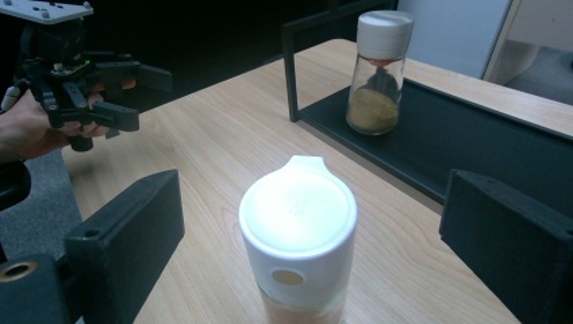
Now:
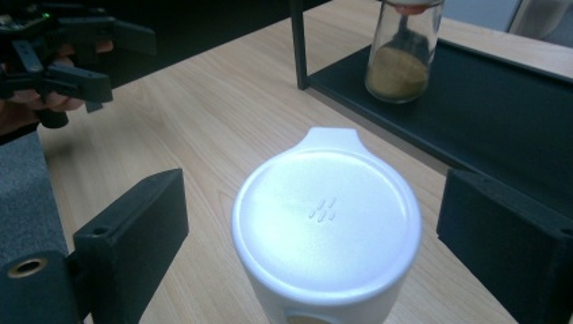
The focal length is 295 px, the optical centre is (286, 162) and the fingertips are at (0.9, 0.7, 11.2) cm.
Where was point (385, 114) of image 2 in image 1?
[362, 144]
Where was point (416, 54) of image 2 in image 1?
[388, 95]
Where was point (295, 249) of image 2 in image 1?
[279, 229]
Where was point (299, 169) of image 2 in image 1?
[283, 184]
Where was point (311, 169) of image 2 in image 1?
[291, 184]
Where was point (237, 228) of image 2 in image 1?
[242, 220]
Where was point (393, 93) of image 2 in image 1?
[369, 127]
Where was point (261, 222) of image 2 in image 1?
[258, 215]
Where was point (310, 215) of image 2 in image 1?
[289, 211]
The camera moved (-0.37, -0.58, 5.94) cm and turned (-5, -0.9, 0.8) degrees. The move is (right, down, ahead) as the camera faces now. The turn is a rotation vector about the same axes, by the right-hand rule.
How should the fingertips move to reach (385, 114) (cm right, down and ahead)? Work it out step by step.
Match in image 1: (362, 144)
Lens distortion: small
Without the rotation = (362, 144) rotated by (5, 0.9, -0.8) degrees = (367, 117)
Shift in x = 367 - 385 = -18 px
Pixels from centre = 367 - 286 = 81 px
Depth = (focal length * move right - pixels from centre * move ahead) / shift = (295 * (-0.37) - 81 * 5.94) / (-18) = (-109.15 - 481.14) / (-18) = -590.29 / (-18) = 32.8 cm
Right of the camera = (x - centre x) * depth / focal length = (385 - 286) * 32.8 / 295 = 11.0 cm
Down from the camera = (y - centre y) * depth / focal length = (114 - 162) * 32.8 / 295 = -5.3 cm
From the fingertips = (right, down, depth) - fingertips = (11.0, -5.3, 32.8) - (0.9, 0.7, 11.2) = (10.1, -6.0, 21.6) cm
Would the fingertips close on that exact spot? no
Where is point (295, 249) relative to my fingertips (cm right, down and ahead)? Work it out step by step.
Match in image 1: (279, 229)
Lens distortion: small
Without the rotation = (279, 229) rotated by (5, 0.9, -0.8) degrees = (284, 202)
Shift in y = 202 - 249 = -47 px
Pixels from centre = 202 - 162 = 40 px
Depth = (focal length * move down - pixels from centre * move ahead) / shift = (295 * (-0.58) - 40 * 5.94) / (-47) = (-171.1 - 237.6) / (-47) = -408.7 / (-47) = 8.7 cm
Right of the camera = (x - centre x) * depth / focal length = (295 - 286) * 8.7 / 295 = 0.3 cm
Down from the camera = (y - centre y) * depth / focal length = (249 - 162) * 8.7 / 295 = 2.6 cm
From the fingertips = (right, down, depth) - fingertips = (0.3, 2.6, 8.7) - (0.9, 0.7, 11.2) = (-0.6, 1.9, -2.5) cm
Would the fingertips close on that exact spot? maybe
